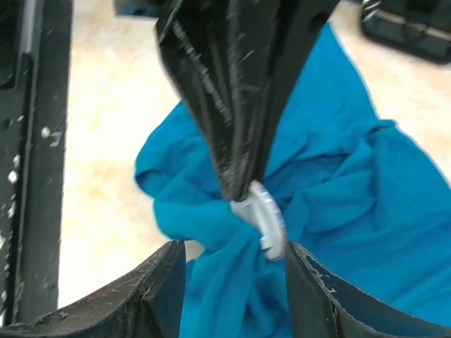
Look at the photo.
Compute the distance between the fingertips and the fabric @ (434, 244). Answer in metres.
0.269 meters.
